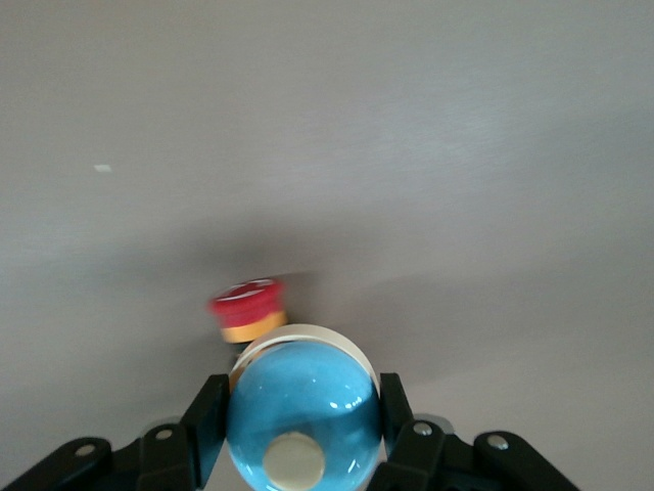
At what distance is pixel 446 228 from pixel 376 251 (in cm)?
4.1

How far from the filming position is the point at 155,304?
231 mm

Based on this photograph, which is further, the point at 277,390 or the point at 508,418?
the point at 508,418

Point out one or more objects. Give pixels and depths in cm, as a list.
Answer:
- blue dome bell [302,409]: 13.1 cm

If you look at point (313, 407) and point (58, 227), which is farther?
point (58, 227)

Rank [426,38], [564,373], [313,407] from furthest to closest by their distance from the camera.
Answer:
1. [564,373]
2. [426,38]
3. [313,407]

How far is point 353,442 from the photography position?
133 millimetres

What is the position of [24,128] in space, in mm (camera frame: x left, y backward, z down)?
(171, -220, -67)

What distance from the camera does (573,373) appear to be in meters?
0.235

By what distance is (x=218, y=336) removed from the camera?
233 mm

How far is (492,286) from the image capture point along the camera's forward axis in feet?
0.750

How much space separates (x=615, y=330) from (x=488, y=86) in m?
0.161

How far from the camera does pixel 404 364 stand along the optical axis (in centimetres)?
23.5

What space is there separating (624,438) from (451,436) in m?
0.198

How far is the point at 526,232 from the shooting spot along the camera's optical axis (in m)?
0.225

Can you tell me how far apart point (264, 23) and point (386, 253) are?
14.3 centimetres

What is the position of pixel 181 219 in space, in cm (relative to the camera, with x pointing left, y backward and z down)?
(8.4, -22.5, -1.6)

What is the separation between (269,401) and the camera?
0.440ft
